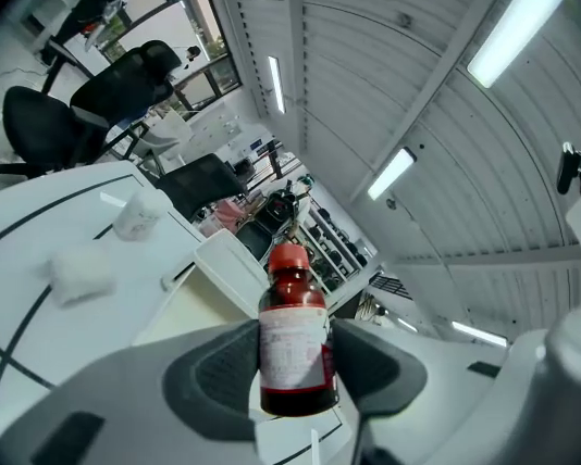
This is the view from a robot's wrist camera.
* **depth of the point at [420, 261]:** 2636 millimetres
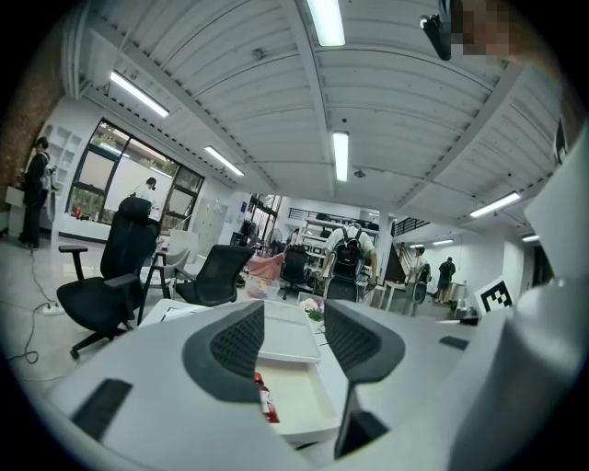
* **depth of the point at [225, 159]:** 2524 millimetres
